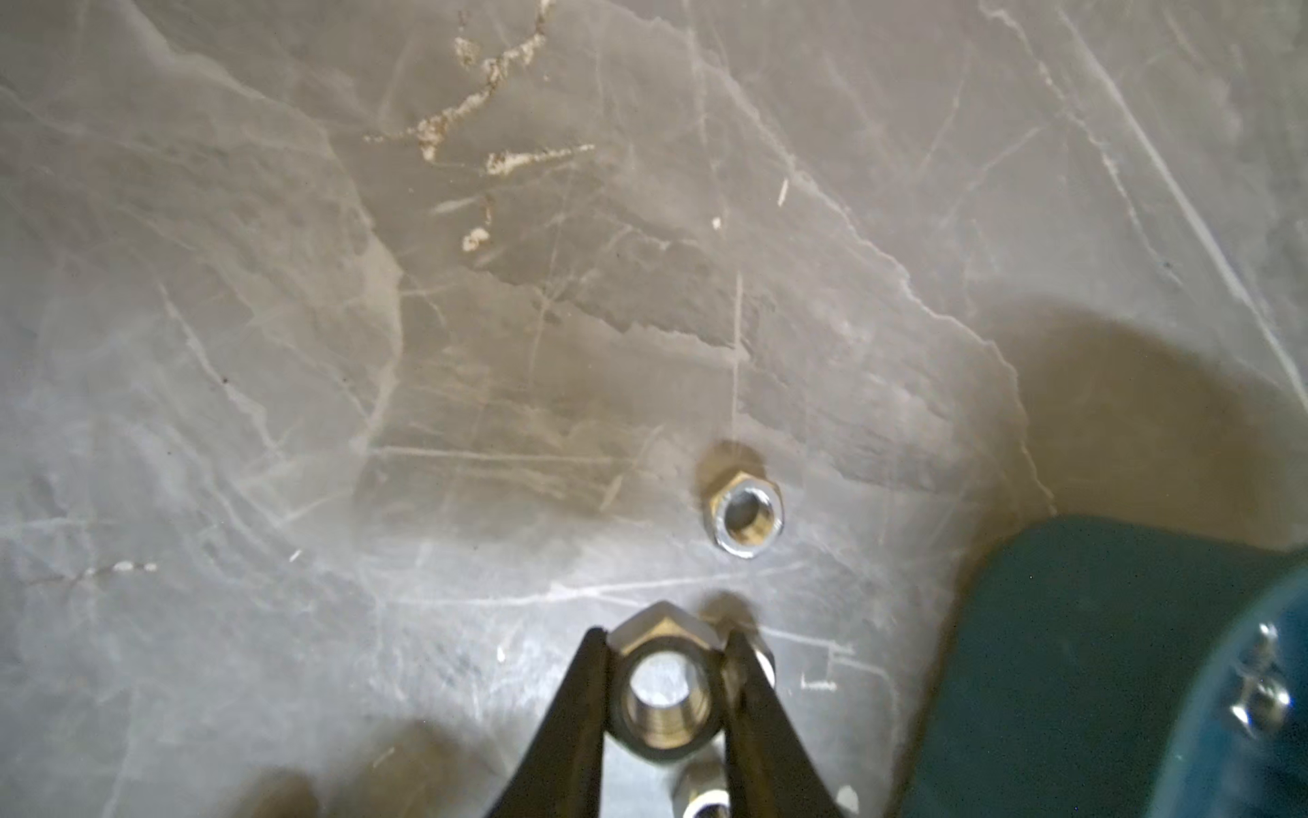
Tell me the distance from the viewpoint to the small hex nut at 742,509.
Seen from the camera, the small hex nut at 742,509 lies at a depth of 13.9 cm.
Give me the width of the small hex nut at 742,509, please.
Width-wise, the small hex nut at 742,509 comes in at 2.3 cm.
